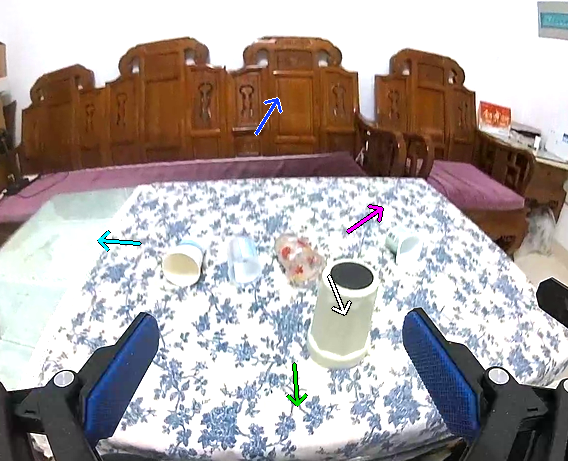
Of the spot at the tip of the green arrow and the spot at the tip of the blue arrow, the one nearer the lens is the spot at the tip of the green arrow.
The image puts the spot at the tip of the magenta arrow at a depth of 80.6cm.
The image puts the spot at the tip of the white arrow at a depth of 33.7cm.
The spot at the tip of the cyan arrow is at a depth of 64.4cm.
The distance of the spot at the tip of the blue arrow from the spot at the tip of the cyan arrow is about 118.0cm.
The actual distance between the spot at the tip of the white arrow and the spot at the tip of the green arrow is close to 13.4cm.
